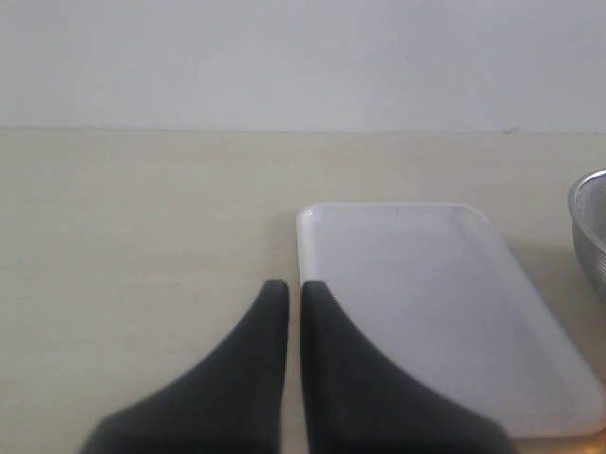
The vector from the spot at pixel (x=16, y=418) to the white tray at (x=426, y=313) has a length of 29.0 centimetres.
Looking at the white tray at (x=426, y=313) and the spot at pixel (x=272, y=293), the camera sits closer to the spot at pixel (x=272, y=293).
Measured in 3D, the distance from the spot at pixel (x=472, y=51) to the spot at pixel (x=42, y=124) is 56.4 centimetres.
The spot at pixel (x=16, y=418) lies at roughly 28.7 centimetres from the camera.
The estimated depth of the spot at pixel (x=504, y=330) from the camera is 35.8 centimetres.
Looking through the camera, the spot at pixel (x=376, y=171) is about 56.4 centimetres away.
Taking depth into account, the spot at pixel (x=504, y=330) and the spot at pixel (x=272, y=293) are 30.6 centimetres apart.
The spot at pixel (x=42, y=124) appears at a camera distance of 61.1 centimetres.
